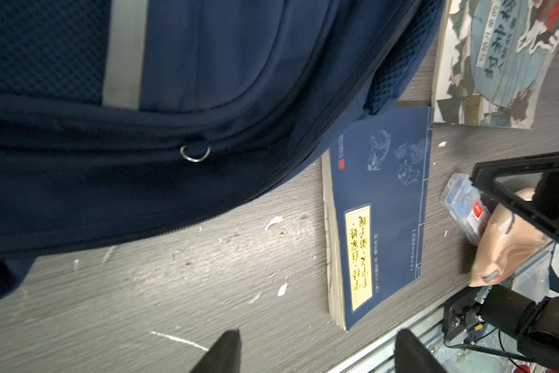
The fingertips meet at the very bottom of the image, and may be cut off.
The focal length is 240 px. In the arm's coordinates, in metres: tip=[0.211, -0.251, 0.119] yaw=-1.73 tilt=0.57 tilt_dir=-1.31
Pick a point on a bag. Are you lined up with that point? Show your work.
Bag: at (141, 112)
Where the gripper would land: (239, 248)
Gap right in the picture ≈ -0.047 m
Gap up in the picture ≈ 0.084 m
Picture right, in the arm's axes = (cos(yaw), sin(yaw)) = (cos(-1.73), sin(-1.73)) = (-0.159, -0.987)
Picture up, in the arm's axes = (-sin(yaw), cos(yaw)) = (0.987, -0.159)
Move = gap right × picture right + gap up × picture up = -0.047 × (-0.159, -0.987) + 0.084 × (0.987, -0.159) = (0.090, 0.033) m
Target = tip + move = (0.211, -0.251) + (0.090, 0.033) = (0.301, -0.218) m
Distance to move = √(0.090² + 0.033²) = 0.096 m
Lined up (within 0.02 m)? 0.096 ≥ 0.02, so no
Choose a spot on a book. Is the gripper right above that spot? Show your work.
Book: at (374, 163)
Where the gripper would land: (239, 248)
Gap right in the picture ≈ 0.123 m
Gap up in the picture ≈ 0.055 m
Picture right, in the arm's axes = (cos(yaw), sin(yaw)) = (cos(-1.73), sin(-1.73)) = (-0.159, -0.987)
Picture up, in the arm's axes = (-sin(yaw), cos(yaw)) = (0.987, -0.159)
Move = gap right × picture right + gap up × picture up = 0.123 × (-0.159, -0.987) + 0.055 × (0.987, -0.159) = (0.035, -0.130) m
Target = tip + move = (0.211, -0.251) + (0.035, -0.130) = (0.246, -0.381) m
Distance to move = √(0.035² + (-0.130)²) = 0.135 m
Lined up (within 0.02 m)? 0.135 ≥ 0.02, so no
